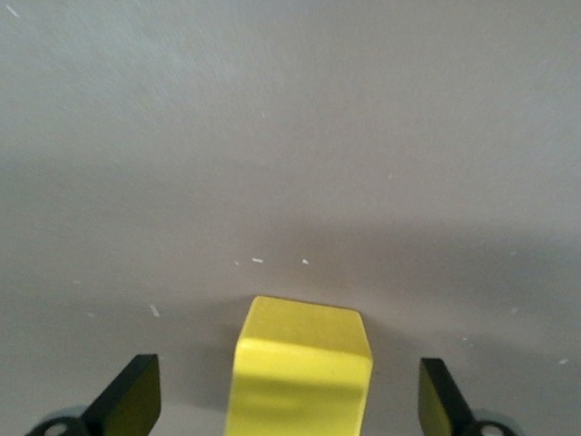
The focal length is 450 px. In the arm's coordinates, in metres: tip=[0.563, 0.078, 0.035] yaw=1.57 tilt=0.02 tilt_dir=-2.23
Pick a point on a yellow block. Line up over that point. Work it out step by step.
Yellow block: pixel (303, 354)
Where the gripper would land: (293, 369)
Offset right in the image ~ 0.004 m
Offset up in the image ~ 0.007 m
Image right, in the arm's axes = (cos(yaw), sin(yaw)) = (cos(1.57), sin(1.57)) = (0.001, 1.000)
Image up, in the arm's axes = (-sin(yaw), cos(yaw)) = (-1.000, 0.001)
Move = offset right * image right + offset up * image up = 0.004 * (0.001, 1.000) + 0.007 * (-1.000, 0.001) = (-0.007, 0.004) m
New position = tip + move = (0.563, 0.078) + (-0.007, 0.004) = (0.556, 0.082) m
Length of the move = sqrt((-0.007)**2 + 0.004**2) = 0.008 m
Lined up before the move (within 0.02 m)? 0.008 < 0.02, so yes
